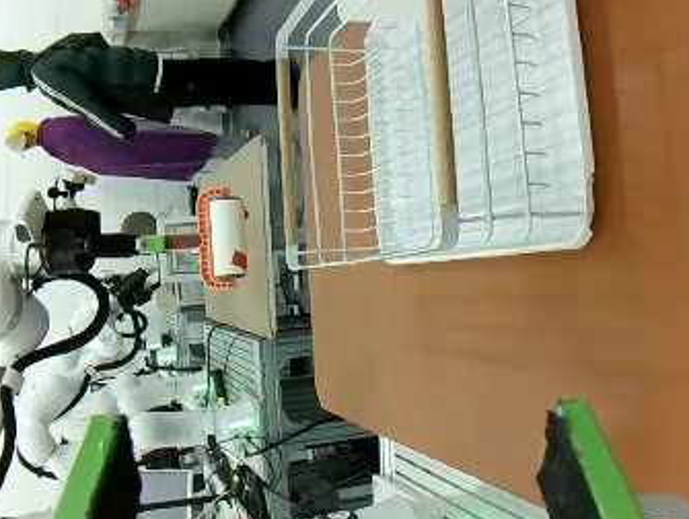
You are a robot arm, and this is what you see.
> The point at (x=171, y=145) closer than 20 feet to the lens? (Y/N)
Y
> The point at (x=179, y=167) closer than 22 feet to the lens? (Y/N)
Y
> The point at (x=338, y=324) closer than 6.3 feet to the lens? (Y/N)
Y
> The point at (x=389, y=225) closer than 6 feet to the lens? (Y/N)
Y
> The point at (x=276, y=309) closer than 3 feet to the lens? (Y/N)
N
> The point at (x=223, y=421) closer than 11 feet to the lens? (Y/N)
Y
> How far is the point at (x=256, y=427) from where the picture was taken? Tell me briefly.
Around 7.4 feet.
> Could you tell me how far apart the point at (x=171, y=145) and the point at (x=276, y=309) really are? Tell me briefly.
3.2 feet or so.
